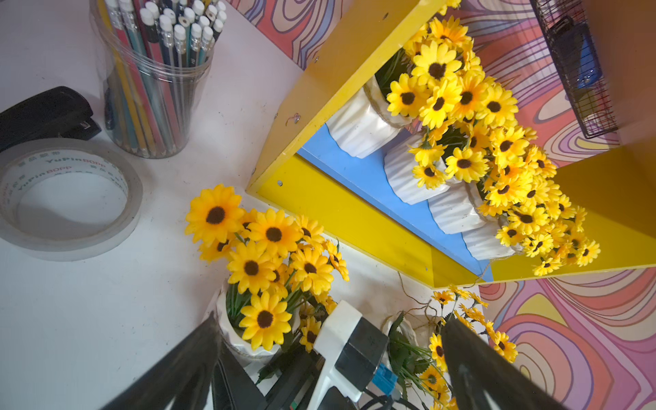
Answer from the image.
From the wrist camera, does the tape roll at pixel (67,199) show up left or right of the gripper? It's left for the tape roll at pixel (67,199).
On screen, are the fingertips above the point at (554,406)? Yes.
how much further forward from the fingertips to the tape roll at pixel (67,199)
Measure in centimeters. Around 14.4 centimeters to go.
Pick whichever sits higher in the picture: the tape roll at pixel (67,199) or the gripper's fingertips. The tape roll at pixel (67,199) is higher in the picture.
